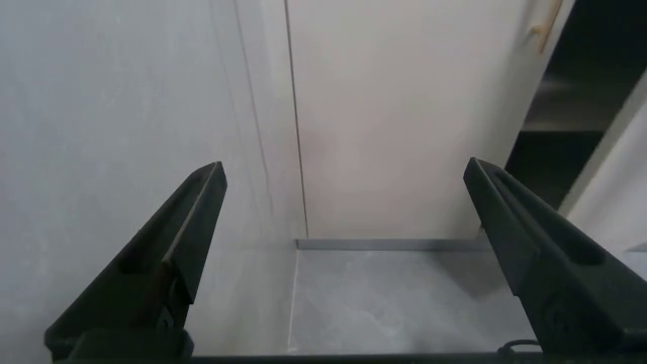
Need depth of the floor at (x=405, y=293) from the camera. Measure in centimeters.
80.4 cm
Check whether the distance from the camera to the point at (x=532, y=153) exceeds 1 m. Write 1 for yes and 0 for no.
0
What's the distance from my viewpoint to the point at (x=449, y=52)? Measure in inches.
19.6 in
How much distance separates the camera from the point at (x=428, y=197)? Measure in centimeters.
71.0 cm
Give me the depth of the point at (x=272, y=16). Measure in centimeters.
46.0 cm
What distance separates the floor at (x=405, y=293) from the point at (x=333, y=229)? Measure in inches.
9.6 in
